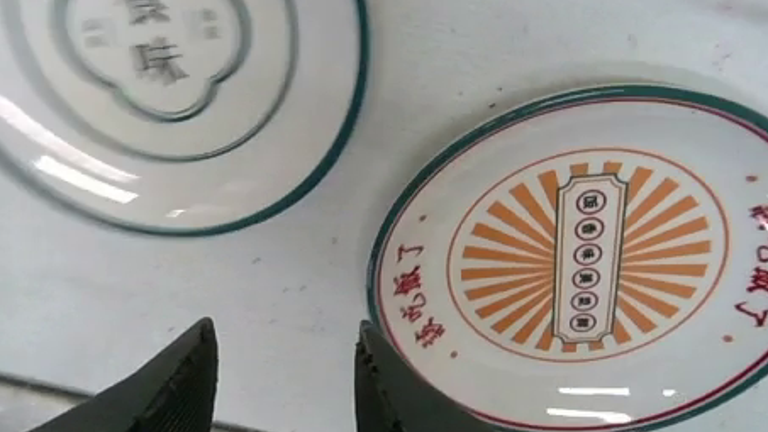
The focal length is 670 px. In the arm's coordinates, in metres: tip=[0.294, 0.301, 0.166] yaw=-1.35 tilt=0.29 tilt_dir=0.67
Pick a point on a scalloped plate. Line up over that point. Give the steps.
Scalloped plate: at (134, 22)
Spot straight below the gripper: (347, 81)
Gap right in the picture: about -0.088 m
Gap up in the picture: about 0.021 m
Picture right, in the arm's axes = (cos(yaw), sin(yaw)) = (cos(-1.35), sin(-1.35)) = (0.219, -0.976)
Picture up, in the arm's axes = (-sin(yaw), cos(yaw)) = (0.976, 0.219)
Move = gap right * picture right + gap up * picture up = -0.088 * (0.219, -0.976) + 0.021 * (0.976, 0.219) = (0.001, 0.090) m
New position = tip + move = (0.294, 0.301) + (0.001, 0.090) = (0.295, 0.391) m
Length of the move = sqrt(0.001^2 + 0.090^2) = 0.090 m
Lined up to begin with (within 0.02 m)? 0.090 >= 0.02, so no
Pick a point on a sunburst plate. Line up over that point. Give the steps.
Sunburst plate: at (601, 260)
Spot straight below the gripper: (347, 81)
Gap right in the picture: about 0.124 m
Gap up in the picture: about -0.082 m
Picture right, in the arm's axes = (cos(yaw), sin(yaw)) = (cos(-1.35), sin(-1.35)) = (0.219, -0.976)
Picture up, in the arm's axes = (-sin(yaw), cos(yaw)) = (0.976, 0.219)
Move = gap right * picture right + gap up * picture up = 0.124 * (0.219, -0.976) + (-0.082) * (0.976, 0.219) = (-0.053, -0.139) m
New position = tip + move = (0.294, 0.301) + (-0.053, -0.139) = (0.241, 0.162) m
Length of the move = sqrt((-0.053)^2 + (-0.139)^2) = 0.149 m
Lined up to begin with (within 0.02 m)? 0.149 >= 0.02, so no
